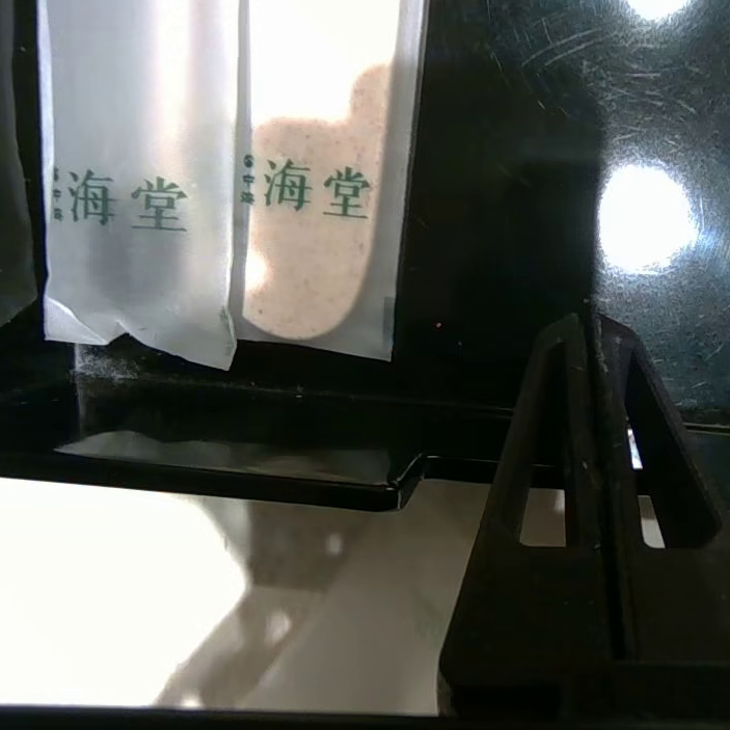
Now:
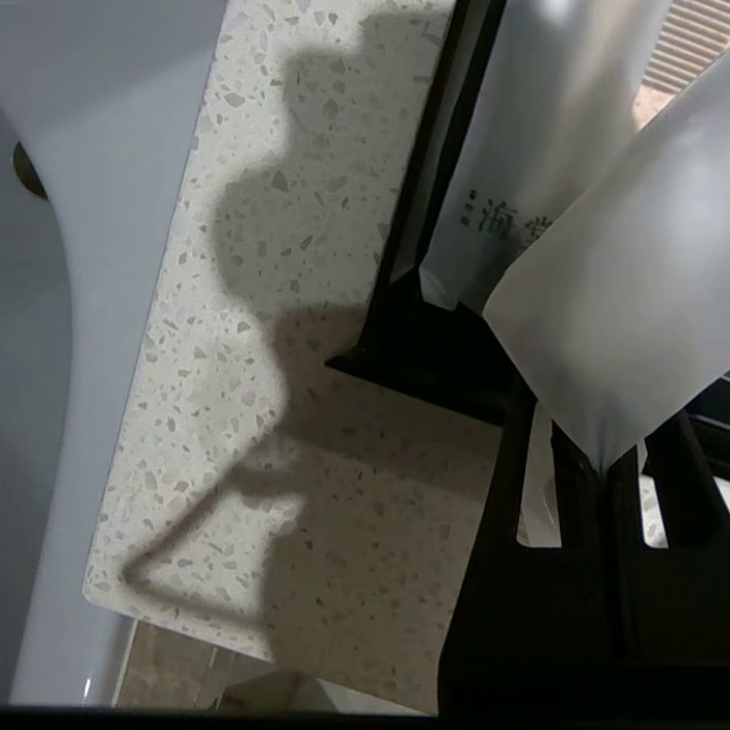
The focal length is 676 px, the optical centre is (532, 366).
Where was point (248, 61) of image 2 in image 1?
out of view
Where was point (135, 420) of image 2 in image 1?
out of view
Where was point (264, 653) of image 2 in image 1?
out of view
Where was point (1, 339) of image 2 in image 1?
out of view
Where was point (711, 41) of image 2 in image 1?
out of view
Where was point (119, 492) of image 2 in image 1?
out of view
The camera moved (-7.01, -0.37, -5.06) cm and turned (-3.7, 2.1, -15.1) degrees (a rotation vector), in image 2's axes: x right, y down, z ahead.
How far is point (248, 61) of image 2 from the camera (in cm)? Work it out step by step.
Match in image 1: out of view, so can't triangulate
Depth ≈ 18.0 cm
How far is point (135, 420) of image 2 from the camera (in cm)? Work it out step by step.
Match in image 1: out of view, so can't triangulate
Depth ≈ 20.1 cm
